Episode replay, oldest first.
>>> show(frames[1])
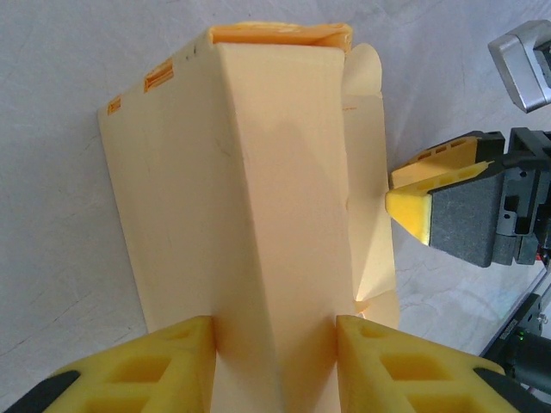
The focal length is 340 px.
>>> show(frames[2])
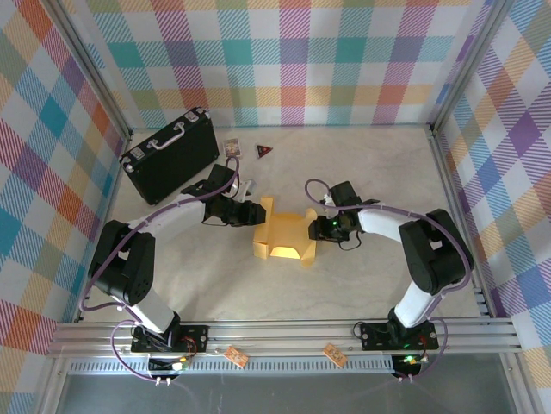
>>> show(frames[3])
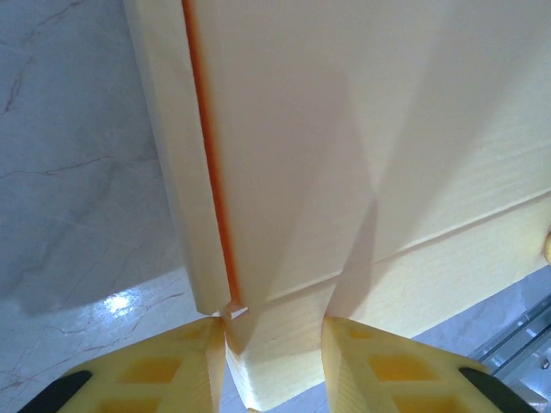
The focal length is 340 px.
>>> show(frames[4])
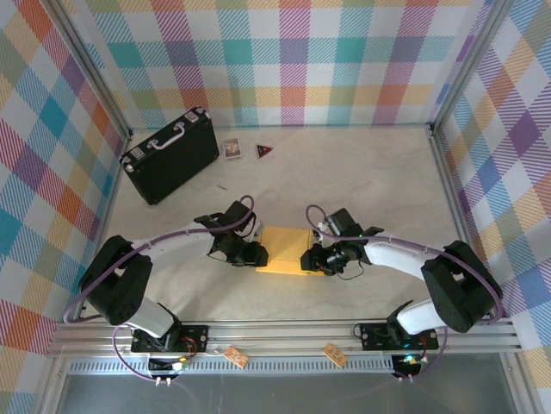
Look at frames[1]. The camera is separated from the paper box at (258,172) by 6.9 centimetres.
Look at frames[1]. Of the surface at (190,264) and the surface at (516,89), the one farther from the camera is the surface at (516,89).
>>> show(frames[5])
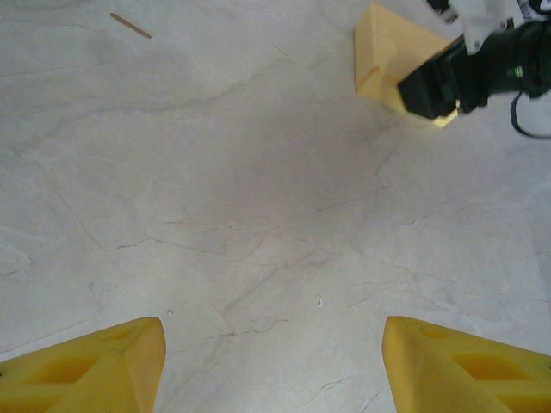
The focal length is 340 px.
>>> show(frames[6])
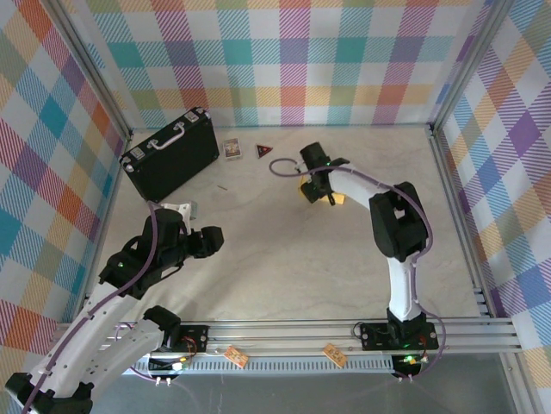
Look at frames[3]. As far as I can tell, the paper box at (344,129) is 7.4 centimetres from the camera.
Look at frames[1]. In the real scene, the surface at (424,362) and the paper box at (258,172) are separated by 5.2 centimetres, point to point.
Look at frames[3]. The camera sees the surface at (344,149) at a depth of 7.6 centimetres.
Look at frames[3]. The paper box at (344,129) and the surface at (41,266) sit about 8.7 centimetres from each other.
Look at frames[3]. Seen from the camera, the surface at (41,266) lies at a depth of 9.1 centimetres.
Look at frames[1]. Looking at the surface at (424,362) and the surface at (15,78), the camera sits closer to the surface at (424,362).
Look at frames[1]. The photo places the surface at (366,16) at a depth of 22.9 centimetres.
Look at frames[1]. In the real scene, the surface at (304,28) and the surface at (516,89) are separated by 16.5 centimetres, point to point.
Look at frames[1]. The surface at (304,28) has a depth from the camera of 7.4 centimetres.
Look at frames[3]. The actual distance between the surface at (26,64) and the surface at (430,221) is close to 11.2 centimetres.
